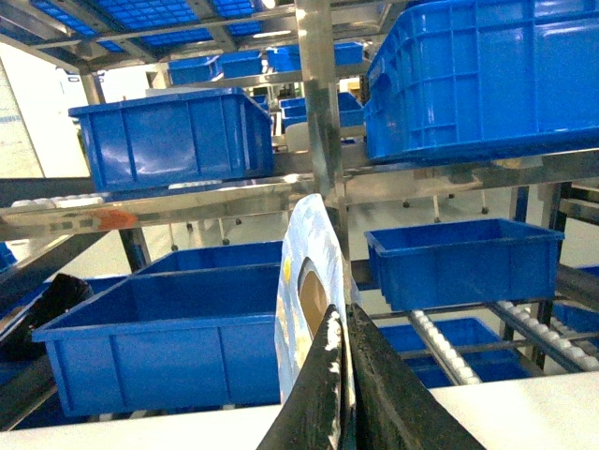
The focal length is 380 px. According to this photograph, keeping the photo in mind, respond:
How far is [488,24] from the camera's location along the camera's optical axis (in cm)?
43.1

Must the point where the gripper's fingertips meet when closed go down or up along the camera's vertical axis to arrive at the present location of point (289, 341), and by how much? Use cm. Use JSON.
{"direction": "down", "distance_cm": 2.8}

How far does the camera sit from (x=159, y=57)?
105.4 cm

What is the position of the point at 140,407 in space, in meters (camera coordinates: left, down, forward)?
(0.302, 0.315, 0.669)

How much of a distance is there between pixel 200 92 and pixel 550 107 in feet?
1.850

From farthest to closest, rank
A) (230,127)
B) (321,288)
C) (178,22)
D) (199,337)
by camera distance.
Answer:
(178,22) > (230,127) > (199,337) > (321,288)

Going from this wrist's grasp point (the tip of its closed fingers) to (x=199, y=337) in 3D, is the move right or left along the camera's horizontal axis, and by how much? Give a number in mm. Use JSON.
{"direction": "left", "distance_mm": 195}

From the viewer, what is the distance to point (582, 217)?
1.101m

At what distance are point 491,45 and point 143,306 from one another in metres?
0.939

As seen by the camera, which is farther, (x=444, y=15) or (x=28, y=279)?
(x=28, y=279)

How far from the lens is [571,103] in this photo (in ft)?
1.461

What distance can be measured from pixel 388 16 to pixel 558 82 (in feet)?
2.036

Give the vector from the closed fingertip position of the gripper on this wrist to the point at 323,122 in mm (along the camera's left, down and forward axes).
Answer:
(-8, -153, 347)

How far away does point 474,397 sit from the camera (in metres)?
0.558

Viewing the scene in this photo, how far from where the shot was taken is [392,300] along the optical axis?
39.74 inches

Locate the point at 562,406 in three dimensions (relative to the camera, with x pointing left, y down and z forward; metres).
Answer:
(-0.358, 0.247, 0.528)

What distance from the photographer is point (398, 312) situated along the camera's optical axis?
1.082 m

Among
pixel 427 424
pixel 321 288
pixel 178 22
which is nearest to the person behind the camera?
pixel 427 424

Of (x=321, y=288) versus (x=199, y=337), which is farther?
(x=199, y=337)

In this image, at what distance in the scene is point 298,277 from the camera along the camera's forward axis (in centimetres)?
15.5

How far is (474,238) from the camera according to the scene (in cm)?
126.6

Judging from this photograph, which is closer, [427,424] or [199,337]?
[427,424]

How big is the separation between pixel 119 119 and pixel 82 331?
1.348 ft

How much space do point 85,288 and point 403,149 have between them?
110.1 centimetres

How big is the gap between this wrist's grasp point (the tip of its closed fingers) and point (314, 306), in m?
0.042

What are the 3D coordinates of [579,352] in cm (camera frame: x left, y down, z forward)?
(-51.7, 23.2, 71.2)

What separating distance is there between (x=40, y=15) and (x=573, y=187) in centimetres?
148.6
